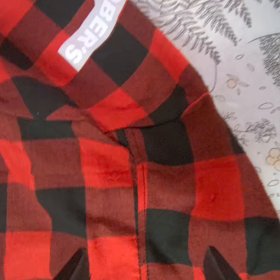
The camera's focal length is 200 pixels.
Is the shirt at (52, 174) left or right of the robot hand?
Hmm, left.
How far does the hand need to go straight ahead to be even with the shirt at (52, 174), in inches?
Around 2.7 in forward.
